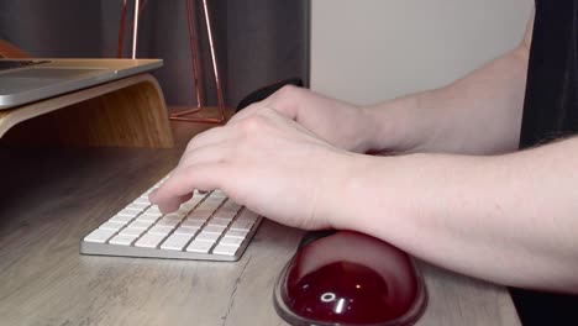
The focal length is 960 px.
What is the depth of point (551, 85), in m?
0.74
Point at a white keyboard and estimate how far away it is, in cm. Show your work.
Location: (177, 230)
Opposite edges: (80, 241), (259, 222)
Apparent span = sqrt((259 - 80)^2 + (241 - 222)^2) = 180 px
Real span ≈ 12.5 cm
Depth = focal length * real span / apparent span = 960 * 12.5 / 180 = 66.7 cm
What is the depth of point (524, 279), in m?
0.57
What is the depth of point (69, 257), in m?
0.65
